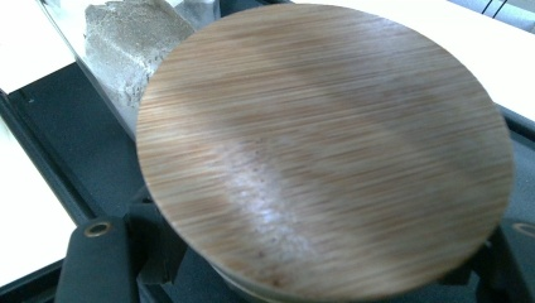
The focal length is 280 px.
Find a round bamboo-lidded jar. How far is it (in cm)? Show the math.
Location: (324, 148)
Endpoints: (138, 152), (511, 152)
Apparent size = 511 − 138 = 373 px
True size ≈ 5.9 cm
Distance = focal length × true size ÷ apparent size = 280 × 5.9 ÷ 373 = 4.4 cm
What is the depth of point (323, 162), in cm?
4.2
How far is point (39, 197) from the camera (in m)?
0.14
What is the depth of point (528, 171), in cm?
14.4
